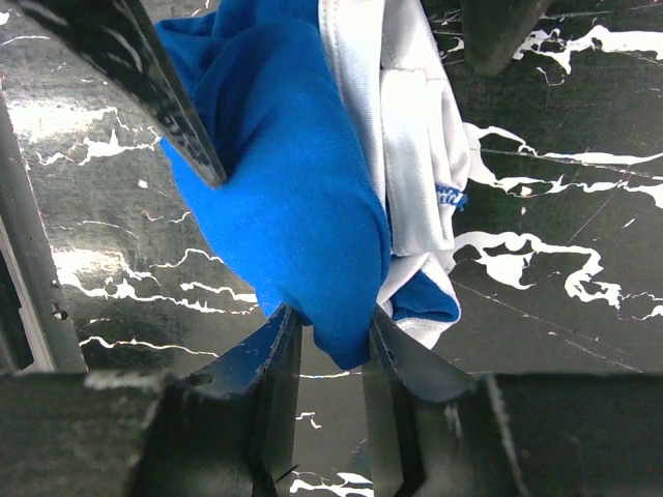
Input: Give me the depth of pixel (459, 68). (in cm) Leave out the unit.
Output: 13.2
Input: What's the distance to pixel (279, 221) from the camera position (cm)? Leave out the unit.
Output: 10.6
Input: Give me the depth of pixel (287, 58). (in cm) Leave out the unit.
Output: 10.2
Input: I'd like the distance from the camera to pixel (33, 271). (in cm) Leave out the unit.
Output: 21.2
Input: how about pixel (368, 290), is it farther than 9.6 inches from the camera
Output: no
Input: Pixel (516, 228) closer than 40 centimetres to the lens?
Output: yes
